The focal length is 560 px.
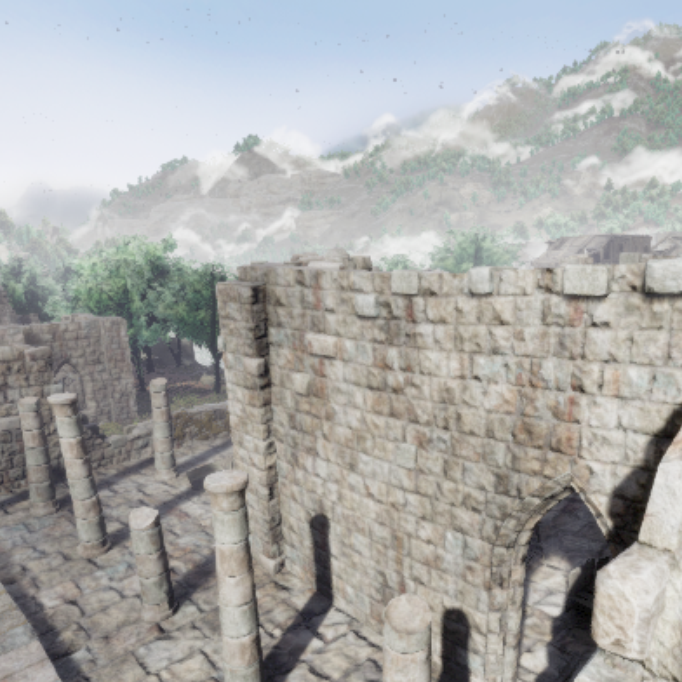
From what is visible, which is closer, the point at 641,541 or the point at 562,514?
the point at 641,541

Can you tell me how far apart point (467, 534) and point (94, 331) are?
27630 mm

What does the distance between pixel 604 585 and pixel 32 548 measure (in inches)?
609

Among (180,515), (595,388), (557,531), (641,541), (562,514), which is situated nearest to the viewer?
(641,541)

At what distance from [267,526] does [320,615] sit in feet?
7.62

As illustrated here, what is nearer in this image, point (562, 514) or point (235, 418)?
point (235, 418)

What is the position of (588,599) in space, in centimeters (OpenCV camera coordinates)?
(496, 518, 1028)

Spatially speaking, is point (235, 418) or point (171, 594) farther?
point (235, 418)

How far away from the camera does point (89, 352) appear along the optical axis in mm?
31226

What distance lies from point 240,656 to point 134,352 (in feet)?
124

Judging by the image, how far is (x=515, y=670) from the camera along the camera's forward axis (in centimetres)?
839

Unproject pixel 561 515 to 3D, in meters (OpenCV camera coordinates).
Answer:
(6.06, 4.84, 14.42)

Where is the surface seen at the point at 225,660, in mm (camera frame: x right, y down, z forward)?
(-1757, 4930, 8310)

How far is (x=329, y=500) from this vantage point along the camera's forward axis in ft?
35.8

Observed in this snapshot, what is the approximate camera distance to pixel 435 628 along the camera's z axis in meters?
9.15

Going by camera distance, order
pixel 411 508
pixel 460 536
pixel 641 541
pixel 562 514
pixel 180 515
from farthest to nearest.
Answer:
pixel 180 515, pixel 562 514, pixel 411 508, pixel 460 536, pixel 641 541

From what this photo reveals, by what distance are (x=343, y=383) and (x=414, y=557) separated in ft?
11.0

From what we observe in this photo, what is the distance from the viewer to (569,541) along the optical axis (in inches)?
516

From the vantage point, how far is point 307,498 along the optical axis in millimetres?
11500

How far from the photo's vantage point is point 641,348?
6.22 m

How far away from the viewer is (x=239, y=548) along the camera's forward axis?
26.4 feet

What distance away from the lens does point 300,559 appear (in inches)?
478

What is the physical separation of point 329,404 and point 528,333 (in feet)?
14.6
